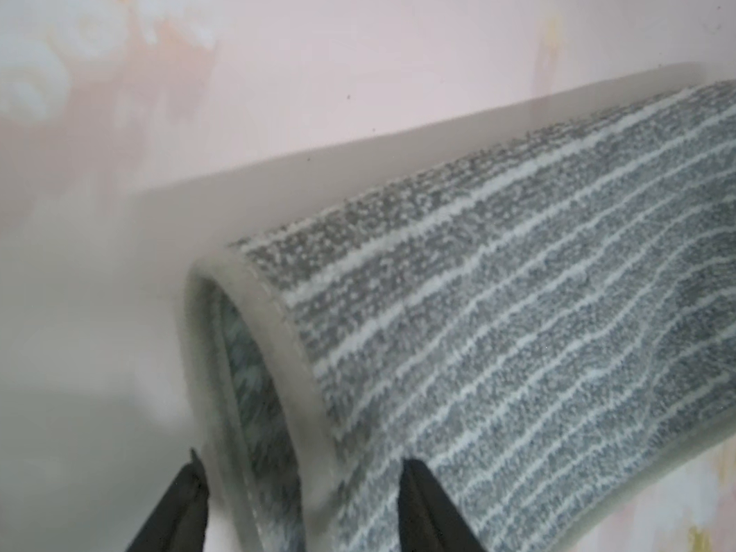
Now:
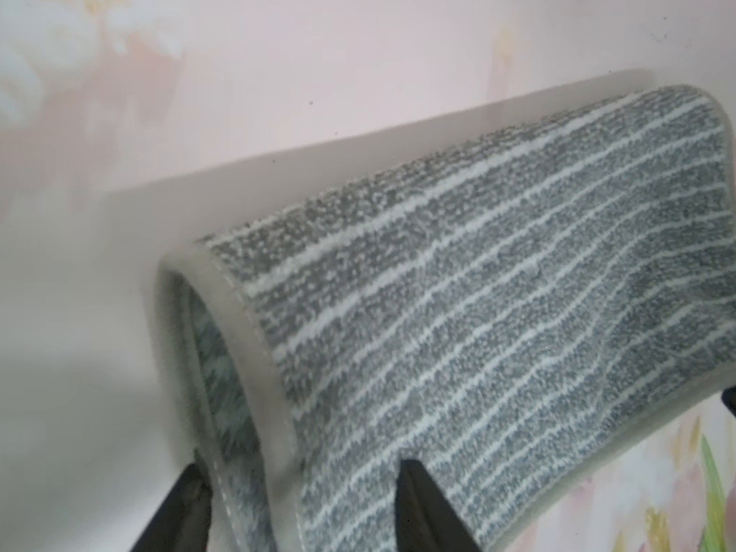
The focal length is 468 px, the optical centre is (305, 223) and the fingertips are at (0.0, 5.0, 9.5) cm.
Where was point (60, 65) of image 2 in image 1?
[87, 56]
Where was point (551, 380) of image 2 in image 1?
[597, 394]
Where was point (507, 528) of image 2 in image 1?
[548, 550]
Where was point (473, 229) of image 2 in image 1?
[521, 233]
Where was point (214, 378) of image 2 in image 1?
[245, 389]
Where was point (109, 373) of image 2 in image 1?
[135, 392]
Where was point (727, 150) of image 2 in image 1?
out of view
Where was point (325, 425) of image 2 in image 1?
[364, 444]
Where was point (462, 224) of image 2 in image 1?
[510, 228]
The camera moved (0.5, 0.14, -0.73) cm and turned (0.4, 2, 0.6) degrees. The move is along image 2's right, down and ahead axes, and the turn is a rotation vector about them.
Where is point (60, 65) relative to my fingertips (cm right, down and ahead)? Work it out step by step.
Same point in image 1: (87, 56)
Lens distortion: small
Without the rotation = (87, 56) rotated by (-0.4, -2, -0.6) degrees = (66, 59)
Shift in x = 66 - 60 = 6 px, too small to triangulate
Depth ≈ 9.8 cm
Right of the camera ≈ -5.2 cm
Down from the camera ≈ -3.1 cm
Offset = (right, down, depth) - fingertips = (-5.2, -3.1, 9.8) - (0.0, 5.0, 9.5) = (-5.2, -8.1, 0.3) cm
Between the fingers? no
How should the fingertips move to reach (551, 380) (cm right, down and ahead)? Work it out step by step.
Same point in image 1: (597, 394)
Lens distortion: small
Without the rotation = (597, 394) rotated by (-0.4, -2, -0.6) degrees = (577, 391)
Shift in x = 577 - 551 = 26 px
Pixels from centre = 577 - 305 = 272 px
Depth = (focal length · move right - pixels from centre · move ahead) / shift = (468 · 0.5 - 272 · (-0.73)) / 26 = (234 - (-198.56)) / 26 = 432.56 / 26 = 16.6 cm
Right of the camera ≈ 8.7 cm
Down from the camera ≈ 5.3 cm
Offset = (right, down, depth) - fingertips = (8.7, 5.3, 16.6) - (0.0, 5.0, 9.5) = (8.7, 0.3, 7.1) cm
Between the fingers? no
